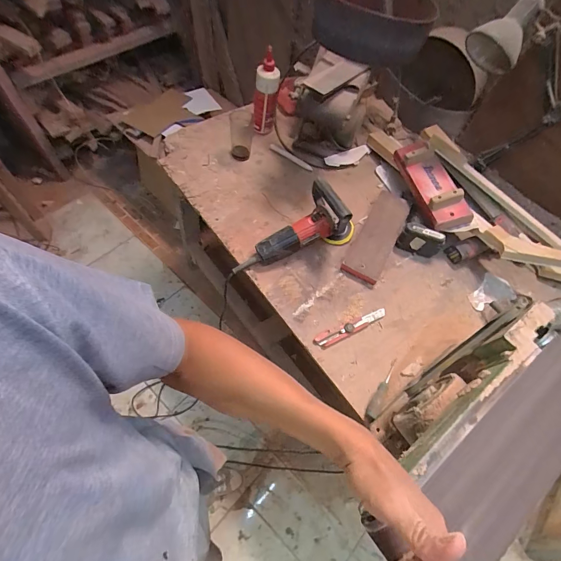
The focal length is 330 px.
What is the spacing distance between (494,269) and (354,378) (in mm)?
505

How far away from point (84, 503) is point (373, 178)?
0.99 meters

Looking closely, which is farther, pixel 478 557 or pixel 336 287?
pixel 336 287

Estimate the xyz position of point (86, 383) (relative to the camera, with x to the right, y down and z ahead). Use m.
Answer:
(-0.141, 0.075, 0.236)

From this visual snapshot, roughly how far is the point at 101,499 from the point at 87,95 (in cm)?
193.0

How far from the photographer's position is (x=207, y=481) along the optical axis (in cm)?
47.3

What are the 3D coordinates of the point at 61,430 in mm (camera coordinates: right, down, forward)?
(-134, 92, 200)

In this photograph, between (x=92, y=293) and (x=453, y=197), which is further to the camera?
(x=453, y=197)

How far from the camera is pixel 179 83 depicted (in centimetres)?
200.6

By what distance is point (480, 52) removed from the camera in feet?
2.54

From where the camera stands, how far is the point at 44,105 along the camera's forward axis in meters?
1.45

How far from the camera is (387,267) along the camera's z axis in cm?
83.4

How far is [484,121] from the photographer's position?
94.1cm

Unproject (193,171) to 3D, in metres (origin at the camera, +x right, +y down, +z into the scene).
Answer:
(-0.249, -0.311, 0.930)

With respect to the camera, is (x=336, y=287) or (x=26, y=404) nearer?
(x=26, y=404)

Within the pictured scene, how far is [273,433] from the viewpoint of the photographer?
1.26 m

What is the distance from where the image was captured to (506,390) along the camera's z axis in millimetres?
452

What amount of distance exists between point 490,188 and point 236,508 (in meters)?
1.32

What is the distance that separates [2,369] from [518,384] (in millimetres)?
570

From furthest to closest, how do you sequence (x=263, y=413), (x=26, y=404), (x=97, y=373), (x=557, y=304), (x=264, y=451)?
1. (x=264, y=451)
2. (x=557, y=304)
3. (x=263, y=413)
4. (x=97, y=373)
5. (x=26, y=404)

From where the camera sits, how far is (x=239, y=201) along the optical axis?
2.970 ft

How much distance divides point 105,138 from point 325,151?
1278 mm

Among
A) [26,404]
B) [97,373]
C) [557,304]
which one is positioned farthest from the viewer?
[557,304]
